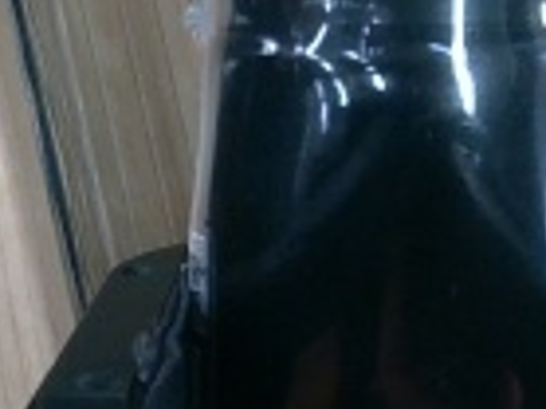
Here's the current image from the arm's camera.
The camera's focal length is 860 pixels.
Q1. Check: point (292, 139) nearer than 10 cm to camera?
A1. yes

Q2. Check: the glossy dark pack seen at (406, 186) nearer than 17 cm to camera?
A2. yes

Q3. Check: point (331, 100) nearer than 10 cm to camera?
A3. yes

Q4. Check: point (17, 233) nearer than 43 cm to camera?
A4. yes

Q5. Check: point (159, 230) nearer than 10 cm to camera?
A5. no

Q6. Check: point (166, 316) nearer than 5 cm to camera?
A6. no

